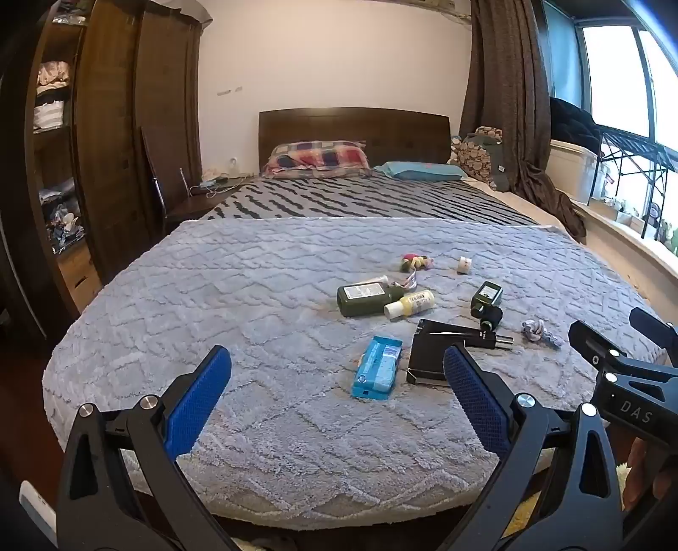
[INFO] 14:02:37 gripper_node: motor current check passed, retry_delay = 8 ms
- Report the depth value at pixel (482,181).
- 152.9 cm
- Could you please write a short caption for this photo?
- A robotic gripper faces a bed scattered with small everyday items.
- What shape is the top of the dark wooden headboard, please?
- Gently curved
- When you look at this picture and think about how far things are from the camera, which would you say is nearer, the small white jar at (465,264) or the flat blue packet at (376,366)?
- the flat blue packet
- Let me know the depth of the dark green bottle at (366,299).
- 39.0 cm
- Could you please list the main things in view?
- A bed with pillows and a fluffy blanket, some bottles, a blue packet, a wardrobe, a curtain and a window are in view.
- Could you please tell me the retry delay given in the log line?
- 8 ms
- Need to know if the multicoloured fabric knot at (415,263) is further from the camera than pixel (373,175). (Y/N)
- N
